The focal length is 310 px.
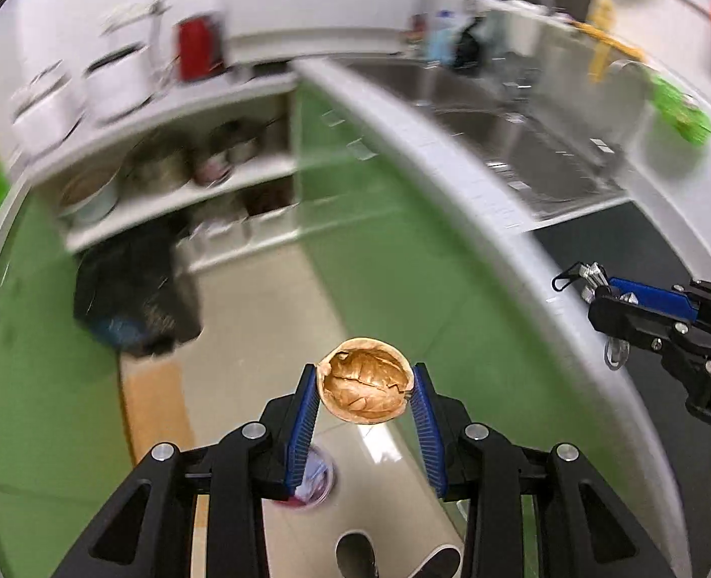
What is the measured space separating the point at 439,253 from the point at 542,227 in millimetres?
153

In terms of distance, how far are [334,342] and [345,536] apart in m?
0.69

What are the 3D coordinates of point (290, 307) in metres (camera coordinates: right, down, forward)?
(-0.256, 0.070, 1.200)

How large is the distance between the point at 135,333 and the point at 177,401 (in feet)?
0.94

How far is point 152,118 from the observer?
24.53 inches

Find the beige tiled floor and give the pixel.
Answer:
[242, 324]

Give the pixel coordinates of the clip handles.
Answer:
(577, 276)

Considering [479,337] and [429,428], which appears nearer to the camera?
[429,428]

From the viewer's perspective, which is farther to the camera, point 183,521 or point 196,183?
point 196,183

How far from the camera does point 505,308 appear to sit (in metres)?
0.33

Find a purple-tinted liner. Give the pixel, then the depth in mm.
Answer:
[317, 480], 747 mm

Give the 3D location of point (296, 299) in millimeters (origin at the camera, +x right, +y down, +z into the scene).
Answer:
(-237, 41, 1223)

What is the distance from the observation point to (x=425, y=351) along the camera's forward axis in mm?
583

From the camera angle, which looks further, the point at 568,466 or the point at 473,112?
the point at 473,112

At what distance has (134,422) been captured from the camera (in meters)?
0.85

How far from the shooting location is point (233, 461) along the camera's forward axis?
0.06m

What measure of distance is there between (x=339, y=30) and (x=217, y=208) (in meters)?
0.82

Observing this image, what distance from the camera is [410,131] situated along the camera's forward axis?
1.449ft

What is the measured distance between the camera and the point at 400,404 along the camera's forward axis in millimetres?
113

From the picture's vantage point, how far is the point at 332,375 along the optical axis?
0.12 meters
